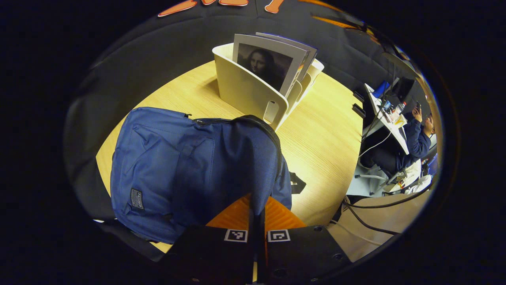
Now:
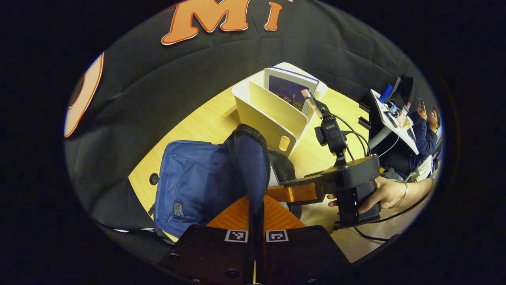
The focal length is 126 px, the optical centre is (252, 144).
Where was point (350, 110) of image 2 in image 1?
[344, 96]
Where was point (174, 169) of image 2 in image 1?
[133, 144]
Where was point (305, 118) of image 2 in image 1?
[299, 87]
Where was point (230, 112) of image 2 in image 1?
[209, 81]
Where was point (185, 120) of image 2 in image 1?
[158, 90]
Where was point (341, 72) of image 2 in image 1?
[335, 61]
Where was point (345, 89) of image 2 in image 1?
[337, 79]
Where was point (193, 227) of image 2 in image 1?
on the gripper
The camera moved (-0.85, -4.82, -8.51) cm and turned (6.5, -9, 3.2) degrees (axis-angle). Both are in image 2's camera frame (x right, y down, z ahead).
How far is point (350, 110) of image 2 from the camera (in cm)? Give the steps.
In image 1: (344, 96)
Lens distortion: too large to triangulate
Depth by eye: about 51.0 cm
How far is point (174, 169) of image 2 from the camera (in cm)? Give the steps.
In image 1: (133, 144)
Lens distortion: too large to triangulate
Depth by eye: about 30.7 cm
